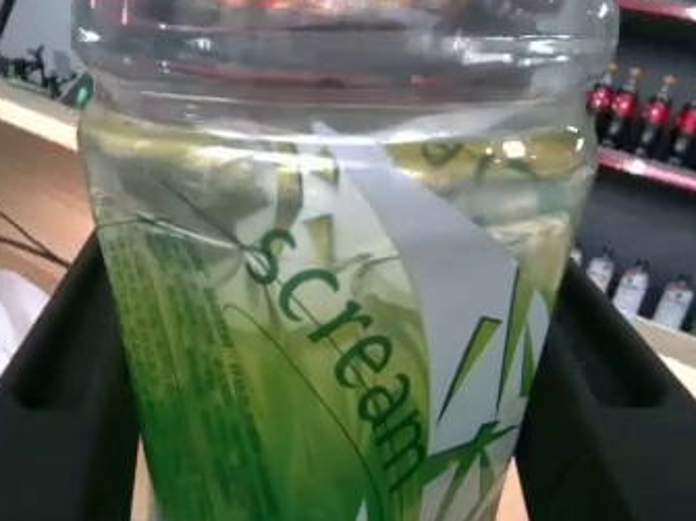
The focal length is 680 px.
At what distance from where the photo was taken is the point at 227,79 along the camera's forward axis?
2.83 inches

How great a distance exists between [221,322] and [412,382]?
23mm

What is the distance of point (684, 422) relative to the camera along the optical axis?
3.32 inches

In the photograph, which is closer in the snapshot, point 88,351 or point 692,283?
point 88,351

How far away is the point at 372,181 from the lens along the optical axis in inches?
2.82

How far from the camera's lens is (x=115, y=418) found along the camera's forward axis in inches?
3.33

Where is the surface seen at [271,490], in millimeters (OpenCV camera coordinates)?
(-10, 29, 87)

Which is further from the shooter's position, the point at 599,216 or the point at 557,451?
the point at 599,216

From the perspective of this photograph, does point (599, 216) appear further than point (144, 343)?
Yes

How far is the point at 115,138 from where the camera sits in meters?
0.075

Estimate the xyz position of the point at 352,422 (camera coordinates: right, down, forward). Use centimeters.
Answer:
(0.0, 1.9, 8.3)

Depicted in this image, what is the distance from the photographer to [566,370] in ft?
0.303

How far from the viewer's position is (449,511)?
95 mm

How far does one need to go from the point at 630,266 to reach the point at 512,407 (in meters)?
1.937

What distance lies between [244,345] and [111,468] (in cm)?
2.3

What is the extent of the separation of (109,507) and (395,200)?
0.049 meters

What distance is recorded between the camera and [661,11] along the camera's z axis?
6.277 ft

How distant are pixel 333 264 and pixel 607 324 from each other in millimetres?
47

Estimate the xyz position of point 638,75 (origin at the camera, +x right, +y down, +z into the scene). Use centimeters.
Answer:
(72.8, -47.1, 179.6)

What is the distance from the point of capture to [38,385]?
0.276 ft

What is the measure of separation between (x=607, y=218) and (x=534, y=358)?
6.356 ft
